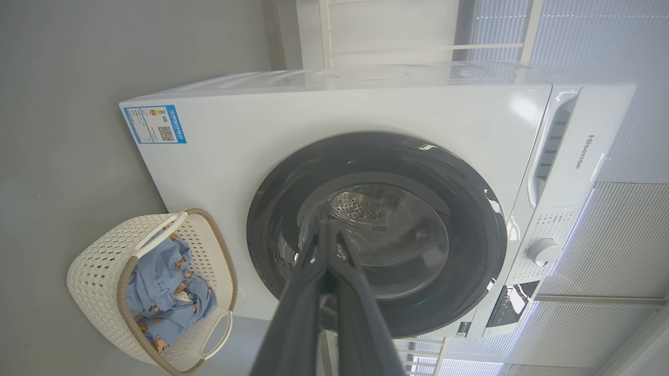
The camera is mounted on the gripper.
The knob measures 0.052 metres across.
